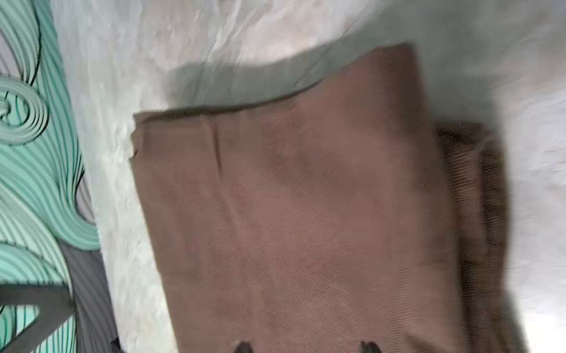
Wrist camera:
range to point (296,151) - 0.191 m
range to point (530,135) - 0.149 m
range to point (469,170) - 0.142 m
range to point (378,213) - 0.157 m
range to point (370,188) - 0.158 m
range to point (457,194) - 0.146 m
